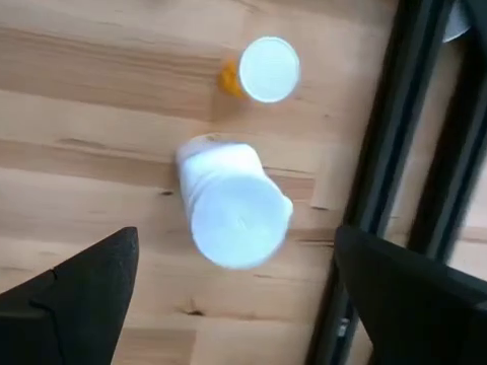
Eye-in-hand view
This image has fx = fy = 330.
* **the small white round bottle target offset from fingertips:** Left by 2 millimetres, up by 4 millimetres and forward by 17 millimetres.
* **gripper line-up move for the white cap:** Right by 11 millimetres and up by 51 millimetres.
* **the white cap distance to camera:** 137 millimetres.
